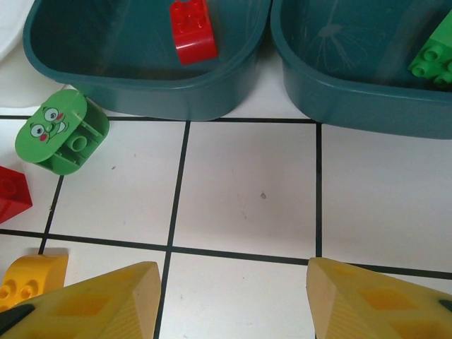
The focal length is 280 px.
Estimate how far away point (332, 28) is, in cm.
22.4
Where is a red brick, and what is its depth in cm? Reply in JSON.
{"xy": [192, 32], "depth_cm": 22.1}
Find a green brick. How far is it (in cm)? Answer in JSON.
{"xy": [434, 53], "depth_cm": 18.0}
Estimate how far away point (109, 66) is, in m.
0.245
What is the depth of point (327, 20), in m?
0.226
